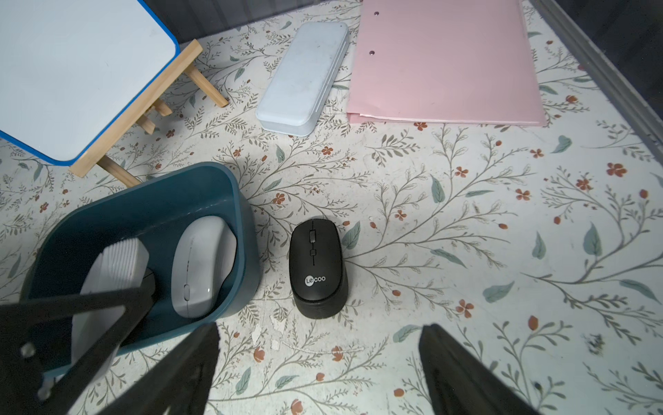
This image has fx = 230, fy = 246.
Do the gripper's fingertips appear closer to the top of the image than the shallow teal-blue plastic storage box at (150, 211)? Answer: Nope
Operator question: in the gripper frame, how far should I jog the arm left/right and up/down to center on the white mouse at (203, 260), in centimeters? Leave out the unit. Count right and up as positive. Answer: [-13.2, -8.1]
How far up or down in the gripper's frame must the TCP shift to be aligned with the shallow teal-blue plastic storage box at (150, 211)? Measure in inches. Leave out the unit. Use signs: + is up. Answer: -2.2
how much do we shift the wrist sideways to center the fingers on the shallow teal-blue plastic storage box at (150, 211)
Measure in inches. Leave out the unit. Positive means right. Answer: -8.9
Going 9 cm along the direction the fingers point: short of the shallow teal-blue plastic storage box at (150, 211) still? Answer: Yep
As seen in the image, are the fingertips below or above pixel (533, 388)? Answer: Above
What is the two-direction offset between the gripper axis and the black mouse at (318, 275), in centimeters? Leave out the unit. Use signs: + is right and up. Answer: [-0.4, -7.5]
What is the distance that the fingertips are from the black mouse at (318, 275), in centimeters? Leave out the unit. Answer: 13.6
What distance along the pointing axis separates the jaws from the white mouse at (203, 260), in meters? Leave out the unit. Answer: 0.142
